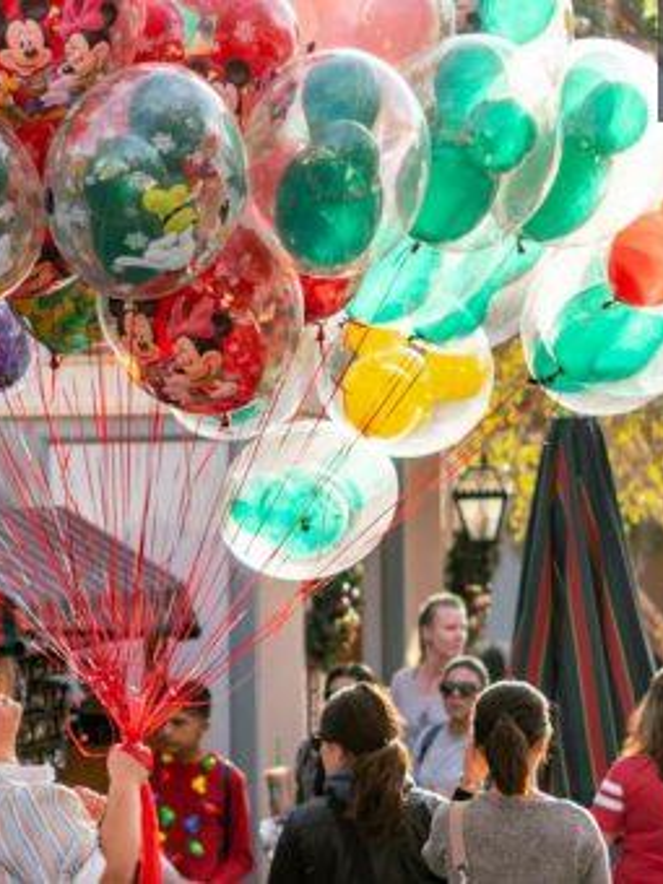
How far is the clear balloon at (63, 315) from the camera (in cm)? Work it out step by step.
Opposite edges: (22, 320), (97, 297)
True size ≈ 20.6 cm
Size in pixels = √((97 − 22)² + (320 − 297)²) = 78 px
Focal length ≈ 3100 px
Distance = focal length × true size / size in pixels = 3100 × 20.6 / 78 = 818.7 cm
